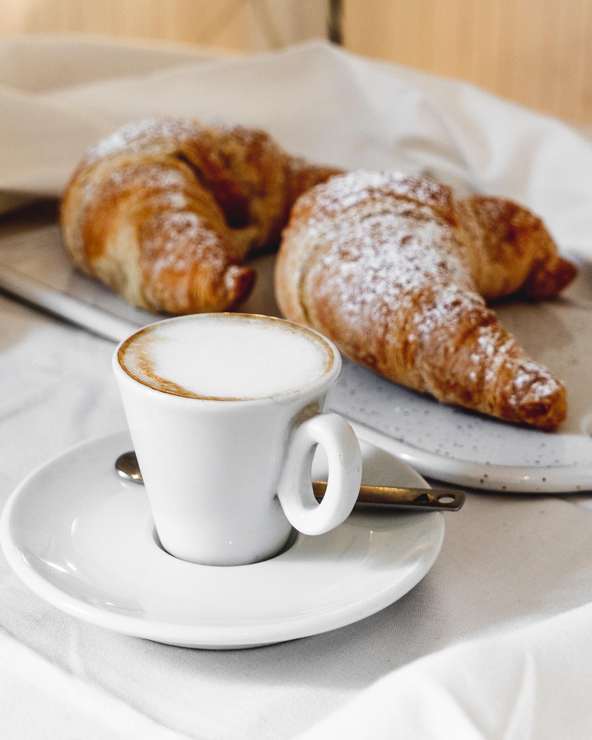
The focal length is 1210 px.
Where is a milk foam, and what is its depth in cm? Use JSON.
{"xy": [225, 357], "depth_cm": 33.4}
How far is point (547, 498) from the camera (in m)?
0.401
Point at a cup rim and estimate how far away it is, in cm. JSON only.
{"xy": [230, 400], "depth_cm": 30.9}
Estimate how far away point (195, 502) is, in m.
0.326
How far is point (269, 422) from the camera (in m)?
0.314
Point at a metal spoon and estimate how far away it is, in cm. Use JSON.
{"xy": [364, 495], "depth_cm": 34.1}
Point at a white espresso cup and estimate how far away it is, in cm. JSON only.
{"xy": [235, 433], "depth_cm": 31.2}
